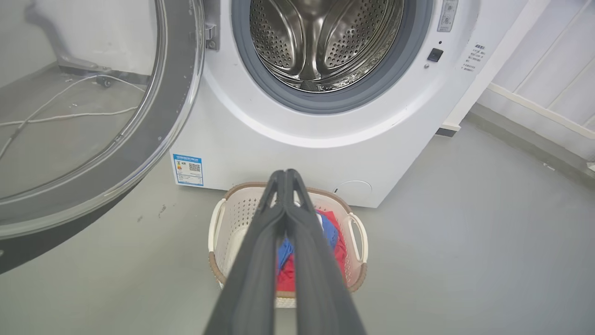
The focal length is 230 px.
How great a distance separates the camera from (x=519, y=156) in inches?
49.12

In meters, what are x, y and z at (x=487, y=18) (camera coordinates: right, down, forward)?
(0.320, -0.238, 0.358)

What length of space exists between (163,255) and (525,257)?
1108 mm

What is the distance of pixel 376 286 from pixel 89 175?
617mm

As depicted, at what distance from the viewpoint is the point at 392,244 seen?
665 mm

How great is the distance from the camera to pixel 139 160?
0.280 metres

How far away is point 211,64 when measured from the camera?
0.426 meters

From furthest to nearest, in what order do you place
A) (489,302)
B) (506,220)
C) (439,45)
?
1. (506,220)
2. (489,302)
3. (439,45)

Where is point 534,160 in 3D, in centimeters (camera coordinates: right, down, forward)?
(139.2, -0.7, 125.0)

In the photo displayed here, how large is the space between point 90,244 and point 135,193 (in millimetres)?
158

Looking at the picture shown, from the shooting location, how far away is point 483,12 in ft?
1.157

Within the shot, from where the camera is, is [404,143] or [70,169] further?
[404,143]

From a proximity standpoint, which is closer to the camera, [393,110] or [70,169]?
[70,169]

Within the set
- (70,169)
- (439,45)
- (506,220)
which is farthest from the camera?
(506,220)

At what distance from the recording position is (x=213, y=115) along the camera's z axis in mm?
478

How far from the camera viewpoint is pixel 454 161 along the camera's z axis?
107.2 centimetres

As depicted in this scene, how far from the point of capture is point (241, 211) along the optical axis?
561mm

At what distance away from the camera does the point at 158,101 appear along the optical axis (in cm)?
30.0

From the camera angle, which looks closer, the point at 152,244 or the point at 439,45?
the point at 439,45

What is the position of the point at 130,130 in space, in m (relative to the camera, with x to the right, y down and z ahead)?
(-0.214, -0.041, 0.291)

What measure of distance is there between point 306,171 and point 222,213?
0.761ft

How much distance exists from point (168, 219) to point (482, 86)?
1.429 meters

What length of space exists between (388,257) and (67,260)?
772 mm
